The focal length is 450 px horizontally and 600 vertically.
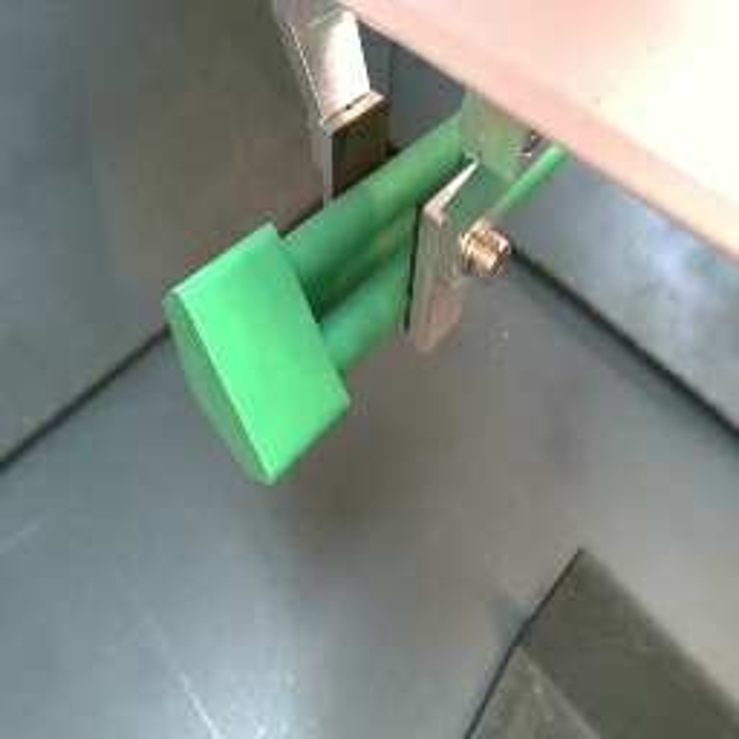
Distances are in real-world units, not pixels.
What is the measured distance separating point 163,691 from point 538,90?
19.9 centimetres

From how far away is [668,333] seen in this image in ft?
0.808

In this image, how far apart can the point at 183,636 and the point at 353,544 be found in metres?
0.077

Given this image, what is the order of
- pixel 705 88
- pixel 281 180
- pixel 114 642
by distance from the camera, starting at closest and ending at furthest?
pixel 705 88 → pixel 114 642 → pixel 281 180

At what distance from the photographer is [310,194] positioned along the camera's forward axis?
287 mm

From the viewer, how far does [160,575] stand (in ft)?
0.644

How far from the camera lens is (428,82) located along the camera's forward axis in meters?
0.305

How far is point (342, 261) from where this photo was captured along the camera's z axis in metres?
0.136

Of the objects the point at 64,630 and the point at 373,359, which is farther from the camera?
the point at 373,359

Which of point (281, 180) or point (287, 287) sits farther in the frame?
point (281, 180)

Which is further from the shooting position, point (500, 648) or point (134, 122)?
point (134, 122)

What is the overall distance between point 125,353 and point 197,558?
91 mm

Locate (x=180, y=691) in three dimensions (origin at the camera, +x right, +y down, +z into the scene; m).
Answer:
(-0.072, 0.095, 0.178)

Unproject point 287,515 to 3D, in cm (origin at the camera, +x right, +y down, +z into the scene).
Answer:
(-3.4, 5.0, 21.1)

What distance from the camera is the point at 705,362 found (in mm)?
239

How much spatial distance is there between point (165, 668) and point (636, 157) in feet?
0.662

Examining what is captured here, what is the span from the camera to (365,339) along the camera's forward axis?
140 mm

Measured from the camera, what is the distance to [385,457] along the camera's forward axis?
227 millimetres

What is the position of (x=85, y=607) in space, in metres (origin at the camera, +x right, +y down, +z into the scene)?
(-0.117, 0.075, 0.189)

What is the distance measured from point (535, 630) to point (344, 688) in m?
0.079

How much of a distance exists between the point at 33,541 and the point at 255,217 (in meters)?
0.165

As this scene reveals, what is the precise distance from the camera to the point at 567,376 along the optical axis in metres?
0.254

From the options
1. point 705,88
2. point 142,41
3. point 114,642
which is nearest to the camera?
point 705,88
